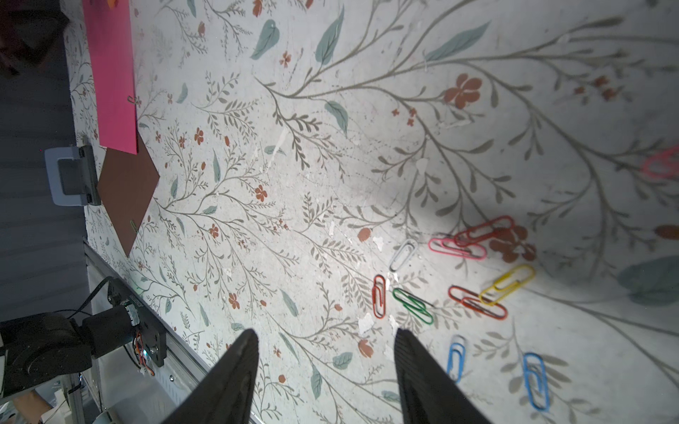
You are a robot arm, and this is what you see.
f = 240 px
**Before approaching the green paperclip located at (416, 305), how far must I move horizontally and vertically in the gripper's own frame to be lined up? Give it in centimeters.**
5.3 centimeters to the right, 2.9 centimeters down.

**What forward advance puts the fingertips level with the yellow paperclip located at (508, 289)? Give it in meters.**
~0.029 meters.

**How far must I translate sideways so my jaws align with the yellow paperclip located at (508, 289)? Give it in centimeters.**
9.1 centimeters to the right.

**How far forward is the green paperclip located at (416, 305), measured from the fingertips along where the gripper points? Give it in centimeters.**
~4.5 centimeters.

